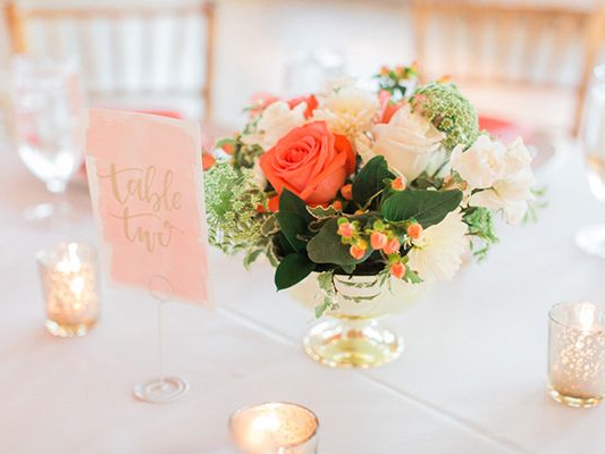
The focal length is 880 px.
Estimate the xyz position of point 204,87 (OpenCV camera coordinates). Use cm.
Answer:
(-24, -34, 218)

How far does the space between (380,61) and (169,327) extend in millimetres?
2797

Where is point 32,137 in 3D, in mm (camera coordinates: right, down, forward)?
(-398, -131, 1297)

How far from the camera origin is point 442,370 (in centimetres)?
95

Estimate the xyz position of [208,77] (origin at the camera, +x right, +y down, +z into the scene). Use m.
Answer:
(-0.23, -0.37, 2.16)

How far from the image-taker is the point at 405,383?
93cm

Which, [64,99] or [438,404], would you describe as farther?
[64,99]

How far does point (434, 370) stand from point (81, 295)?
41 centimetres

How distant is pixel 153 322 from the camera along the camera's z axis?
3.44 feet

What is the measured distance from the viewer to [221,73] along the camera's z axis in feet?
12.8

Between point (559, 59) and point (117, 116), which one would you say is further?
point (559, 59)

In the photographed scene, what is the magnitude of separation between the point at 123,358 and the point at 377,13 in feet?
10.3

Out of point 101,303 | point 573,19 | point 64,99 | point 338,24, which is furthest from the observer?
point 338,24

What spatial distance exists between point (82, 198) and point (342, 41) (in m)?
2.57

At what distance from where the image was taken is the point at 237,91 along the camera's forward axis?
3.84 m

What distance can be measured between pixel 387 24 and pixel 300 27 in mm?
406

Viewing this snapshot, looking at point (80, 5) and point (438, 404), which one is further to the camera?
point (80, 5)

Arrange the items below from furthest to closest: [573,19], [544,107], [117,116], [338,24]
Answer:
[338,24]
[544,107]
[573,19]
[117,116]

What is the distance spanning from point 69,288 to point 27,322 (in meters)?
0.09

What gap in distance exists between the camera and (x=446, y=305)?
110cm

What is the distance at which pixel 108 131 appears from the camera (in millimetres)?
827

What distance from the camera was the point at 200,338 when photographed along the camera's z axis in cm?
101

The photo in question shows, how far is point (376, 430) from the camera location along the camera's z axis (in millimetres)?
846
